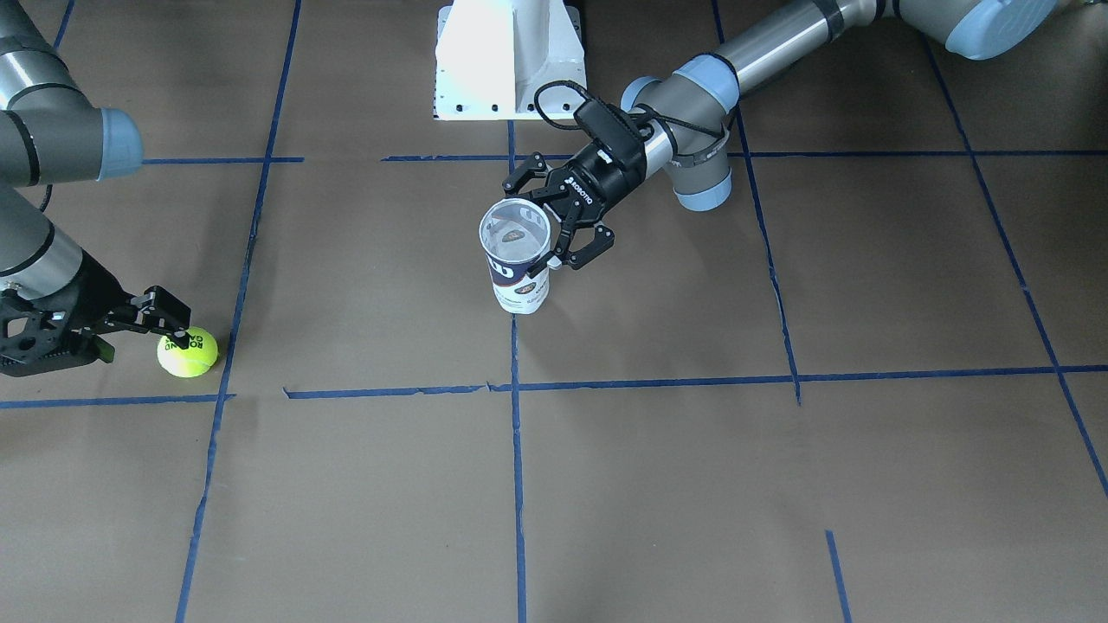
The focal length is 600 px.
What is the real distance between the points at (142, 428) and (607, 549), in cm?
62.7
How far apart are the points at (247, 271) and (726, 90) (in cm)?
71.1
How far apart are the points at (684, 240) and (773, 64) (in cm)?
27.7
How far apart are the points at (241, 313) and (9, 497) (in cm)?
34.5
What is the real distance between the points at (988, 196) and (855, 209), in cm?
24.0
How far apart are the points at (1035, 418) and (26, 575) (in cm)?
133.2
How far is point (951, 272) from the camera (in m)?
0.944
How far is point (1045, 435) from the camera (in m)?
0.843
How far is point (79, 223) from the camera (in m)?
0.905
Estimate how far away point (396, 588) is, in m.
0.726
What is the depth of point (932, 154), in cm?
104.0
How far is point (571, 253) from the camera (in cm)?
67.5
